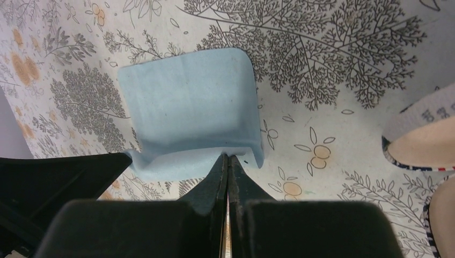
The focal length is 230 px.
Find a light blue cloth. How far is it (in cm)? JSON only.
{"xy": [190, 91], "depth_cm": 17.3}
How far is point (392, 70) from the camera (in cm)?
10.4
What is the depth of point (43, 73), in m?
0.294
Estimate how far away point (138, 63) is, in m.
0.191
